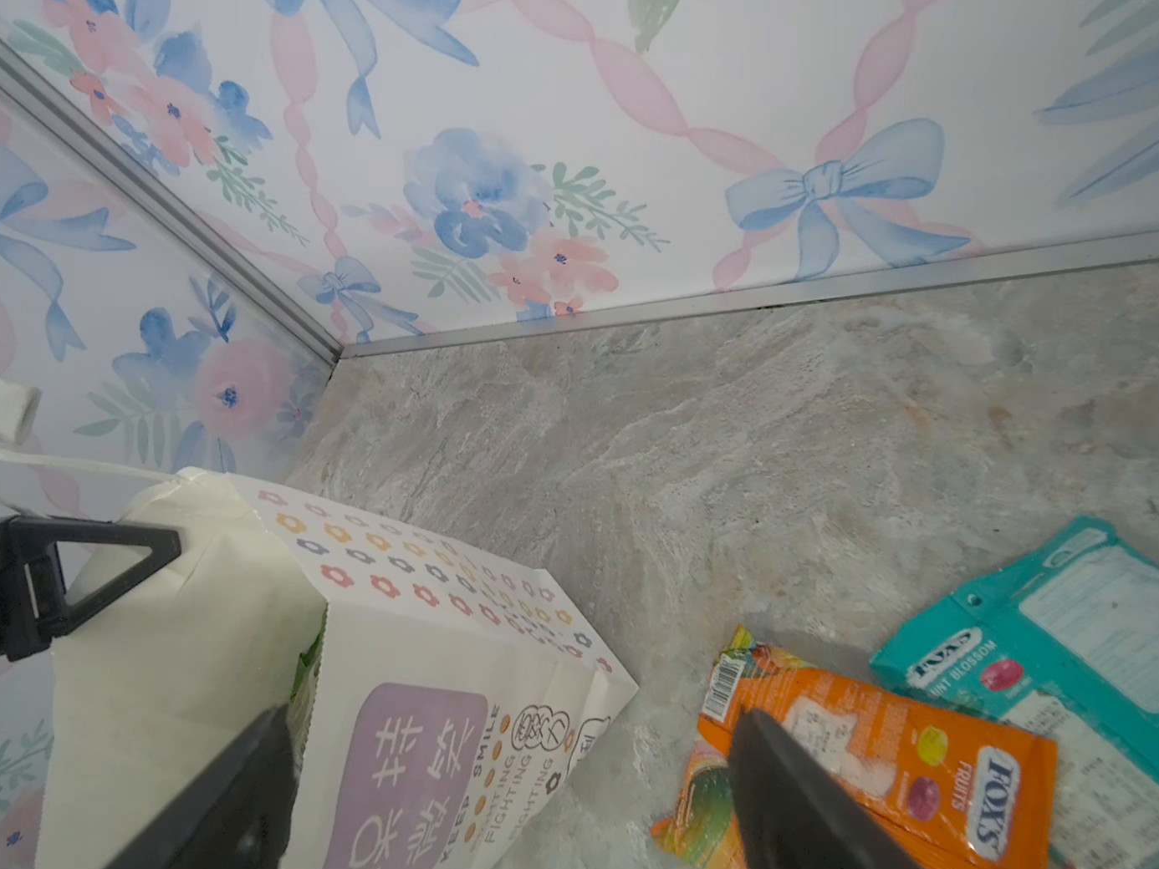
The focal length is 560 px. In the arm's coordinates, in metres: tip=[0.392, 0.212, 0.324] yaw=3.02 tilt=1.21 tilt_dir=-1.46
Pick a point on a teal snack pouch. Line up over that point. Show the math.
Teal snack pouch: at (1155, 658)
Spot straight below the gripper: (811, 862)
Gap right in the image ~ 0.173 m
Gap up in the image ~ 0.068 m
Image right, in the arm's axes = (cos(yaw), sin(yaw)) = (cos(3.02), sin(3.02)) = (-0.993, 0.121)
Image up, in the arm's axes = (-sin(yaw), cos(yaw)) = (-0.121, -0.993)
Move = gap right * image right + gap up * image up = 0.173 * (-0.993, 0.121) + 0.068 * (-0.121, -0.993) = (-0.180, -0.047) m
Target = tip + move = (0.392, 0.212) + (-0.180, -0.047) = (0.212, 0.165) m
Distance to move = sqrt((-0.180)**2 + (-0.047)**2) = 0.186 m
Lined up to begin with (within 0.02 m)? 0.186 >= 0.02, so no
